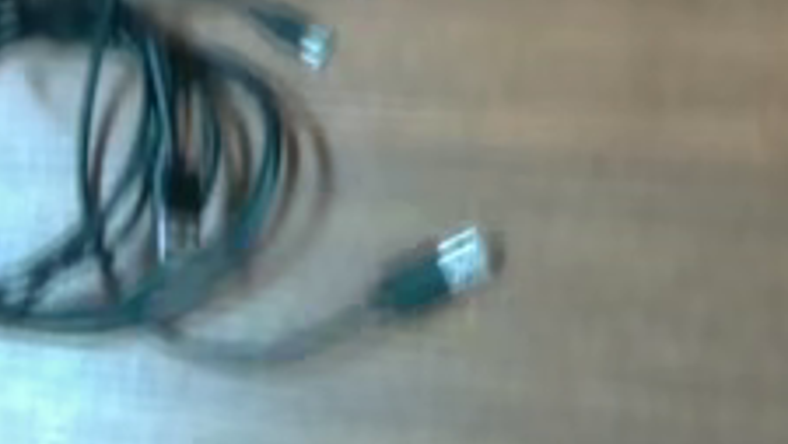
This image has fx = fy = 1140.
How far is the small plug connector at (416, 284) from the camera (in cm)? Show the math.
Actual span ≈ 3.9 cm
Endpoints: (371, 307), (497, 244)
Span in pixels = sqrt((497 - 371)^2 + (307 - 244)^2) = 141 px
Distance = focal length * actual span / span in pixels = 1140 * 3.9 / 141 = 31.5 cm
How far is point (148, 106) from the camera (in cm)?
35.0
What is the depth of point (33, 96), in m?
0.37
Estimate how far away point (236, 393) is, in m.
0.32
